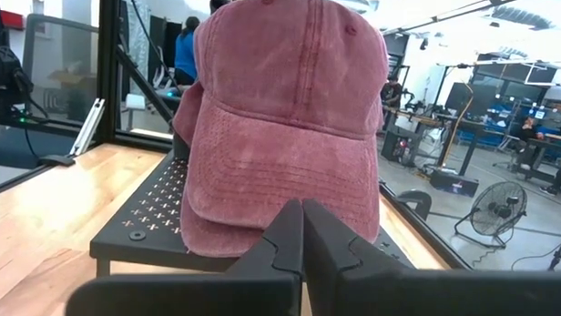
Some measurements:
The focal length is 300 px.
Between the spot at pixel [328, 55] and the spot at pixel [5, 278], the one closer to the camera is the spot at pixel [328, 55].
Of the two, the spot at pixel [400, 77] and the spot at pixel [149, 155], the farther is the spot at pixel [400, 77].
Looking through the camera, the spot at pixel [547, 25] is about 4687 millimeters away.
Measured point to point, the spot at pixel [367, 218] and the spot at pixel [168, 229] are 127 millimeters apart.
